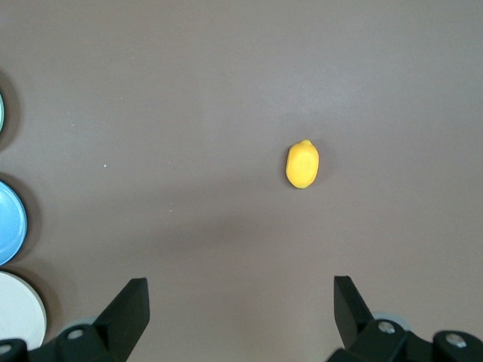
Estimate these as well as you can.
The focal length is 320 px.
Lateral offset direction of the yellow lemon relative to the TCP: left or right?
right
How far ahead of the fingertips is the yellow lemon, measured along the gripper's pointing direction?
roughly 41.3 cm
